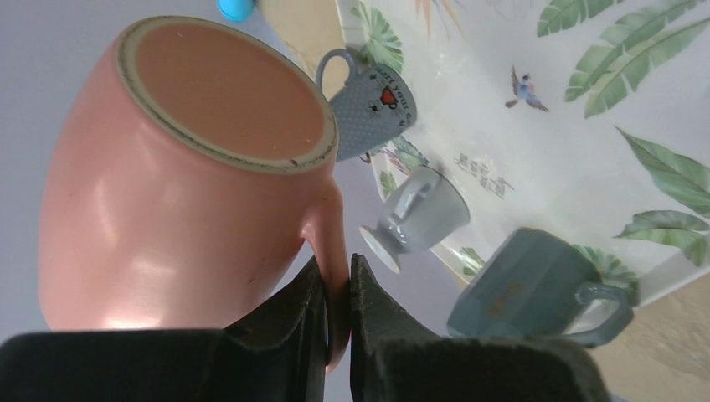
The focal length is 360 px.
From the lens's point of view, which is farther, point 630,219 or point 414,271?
point 414,271

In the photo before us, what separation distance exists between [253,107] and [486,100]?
0.207m

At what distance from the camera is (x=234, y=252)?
87 mm

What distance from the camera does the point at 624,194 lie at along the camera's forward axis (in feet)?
0.698

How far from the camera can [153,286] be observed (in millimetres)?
86

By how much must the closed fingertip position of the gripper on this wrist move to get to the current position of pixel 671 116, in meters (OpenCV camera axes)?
(0.152, -0.065, 0.016)

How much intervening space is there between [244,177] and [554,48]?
18.5 centimetres

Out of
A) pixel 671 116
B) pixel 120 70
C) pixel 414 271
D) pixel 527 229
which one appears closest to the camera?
pixel 120 70

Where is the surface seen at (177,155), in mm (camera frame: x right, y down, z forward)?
(-37, -10, 72)

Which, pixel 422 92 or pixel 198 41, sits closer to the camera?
pixel 198 41

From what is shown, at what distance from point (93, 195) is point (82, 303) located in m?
0.031

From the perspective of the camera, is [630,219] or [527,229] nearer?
[630,219]

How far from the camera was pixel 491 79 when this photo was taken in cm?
23.8

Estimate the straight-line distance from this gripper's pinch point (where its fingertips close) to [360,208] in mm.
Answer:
447

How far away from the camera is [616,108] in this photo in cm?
18.3

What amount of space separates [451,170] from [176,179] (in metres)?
0.311

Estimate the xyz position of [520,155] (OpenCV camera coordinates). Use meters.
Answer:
(0.116, -0.035, 0.261)

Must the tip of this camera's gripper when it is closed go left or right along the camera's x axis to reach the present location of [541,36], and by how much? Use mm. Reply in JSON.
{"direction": "right", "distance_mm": 104}

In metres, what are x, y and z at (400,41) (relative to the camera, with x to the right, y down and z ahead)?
(0.032, -0.131, 0.289)

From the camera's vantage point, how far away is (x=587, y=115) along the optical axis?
198 millimetres

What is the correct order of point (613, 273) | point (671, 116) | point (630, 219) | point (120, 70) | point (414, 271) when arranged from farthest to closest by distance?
point (414, 271)
point (613, 273)
point (630, 219)
point (671, 116)
point (120, 70)

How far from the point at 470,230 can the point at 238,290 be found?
35.5 cm

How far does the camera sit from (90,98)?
0.078 metres

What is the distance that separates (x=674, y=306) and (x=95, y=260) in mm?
330

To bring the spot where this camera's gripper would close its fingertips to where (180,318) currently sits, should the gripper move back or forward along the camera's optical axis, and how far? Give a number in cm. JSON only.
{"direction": "back", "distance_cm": 5.4}

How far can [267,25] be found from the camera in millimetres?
520

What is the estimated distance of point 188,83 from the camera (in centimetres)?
8.1
